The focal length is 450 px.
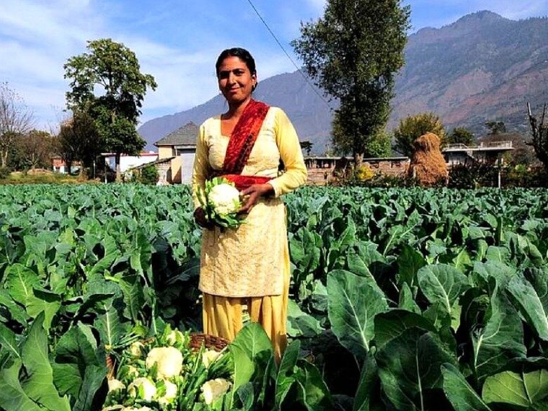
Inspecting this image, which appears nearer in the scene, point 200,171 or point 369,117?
point 200,171

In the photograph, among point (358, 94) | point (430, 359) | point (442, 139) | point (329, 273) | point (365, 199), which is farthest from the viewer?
point (442, 139)

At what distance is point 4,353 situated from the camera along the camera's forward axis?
1073mm

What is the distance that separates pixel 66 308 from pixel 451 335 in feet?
6.17

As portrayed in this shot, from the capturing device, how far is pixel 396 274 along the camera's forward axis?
198 centimetres

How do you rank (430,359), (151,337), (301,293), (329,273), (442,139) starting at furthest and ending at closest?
(442,139) → (301,293) → (151,337) → (329,273) → (430,359)

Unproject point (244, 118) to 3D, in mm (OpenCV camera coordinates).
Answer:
(-174, -506, 2617)

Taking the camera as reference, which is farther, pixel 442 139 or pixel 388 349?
pixel 442 139

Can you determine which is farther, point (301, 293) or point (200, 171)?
point (301, 293)

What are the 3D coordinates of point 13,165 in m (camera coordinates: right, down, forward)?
(-37.64, -5.77, 61.95)

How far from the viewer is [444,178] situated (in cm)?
2443

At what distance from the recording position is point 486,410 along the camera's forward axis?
0.86m

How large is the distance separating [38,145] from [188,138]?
114ft

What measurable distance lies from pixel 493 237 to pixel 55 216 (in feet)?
15.7

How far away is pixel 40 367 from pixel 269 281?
171 centimetres

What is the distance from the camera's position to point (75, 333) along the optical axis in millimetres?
1144

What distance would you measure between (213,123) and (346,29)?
3563 centimetres

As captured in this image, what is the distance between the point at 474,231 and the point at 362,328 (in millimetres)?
3354

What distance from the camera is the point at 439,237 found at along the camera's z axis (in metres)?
4.69

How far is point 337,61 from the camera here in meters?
35.6

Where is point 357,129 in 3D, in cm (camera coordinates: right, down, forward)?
(659, -613, 3691)

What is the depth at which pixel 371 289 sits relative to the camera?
4.19 feet

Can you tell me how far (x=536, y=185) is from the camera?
79.0 feet
